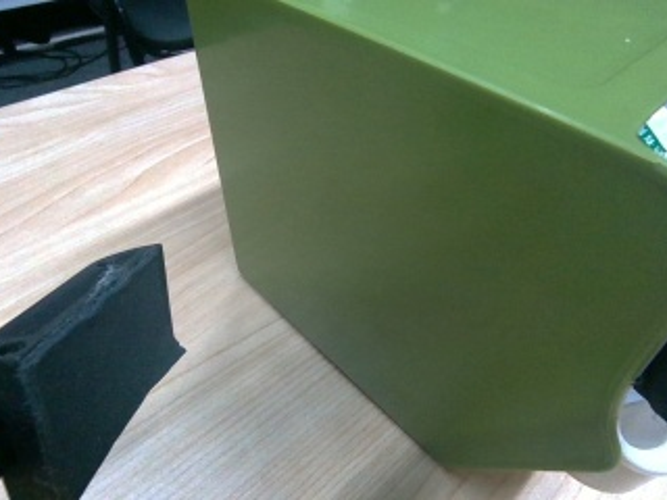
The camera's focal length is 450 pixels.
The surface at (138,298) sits 7.9 cm from the camera.
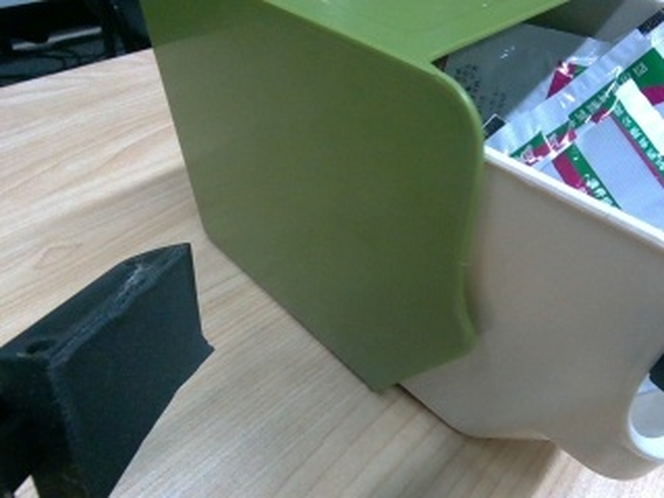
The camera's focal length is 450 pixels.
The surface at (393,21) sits 9.7 cm from the camera.
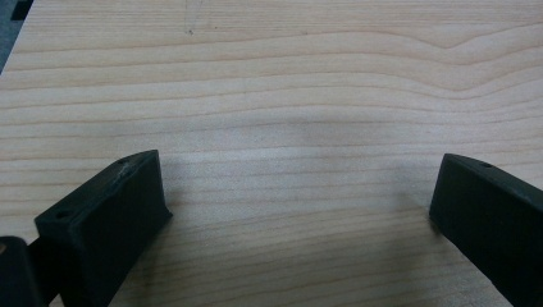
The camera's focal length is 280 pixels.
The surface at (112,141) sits 10.8 cm from the camera.
